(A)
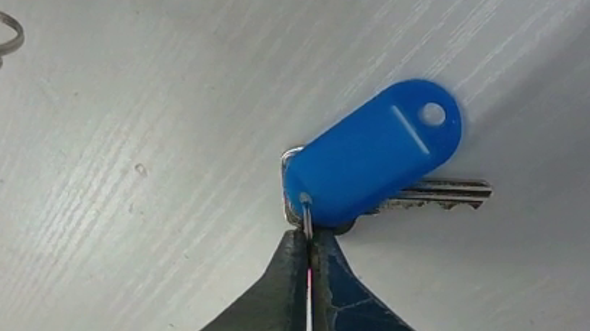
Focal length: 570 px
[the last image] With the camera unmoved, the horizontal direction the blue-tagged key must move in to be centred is left.
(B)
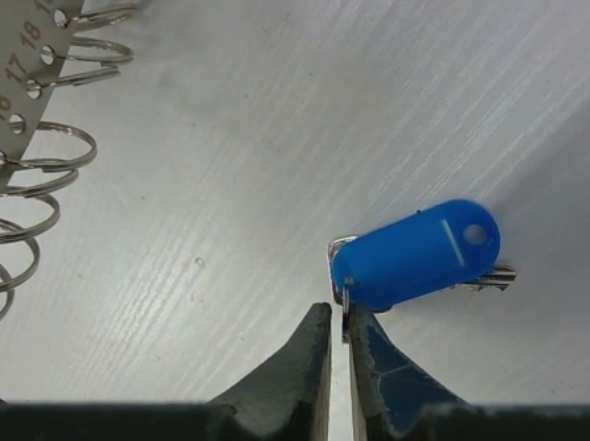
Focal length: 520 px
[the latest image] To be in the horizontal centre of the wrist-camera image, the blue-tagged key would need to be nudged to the left.
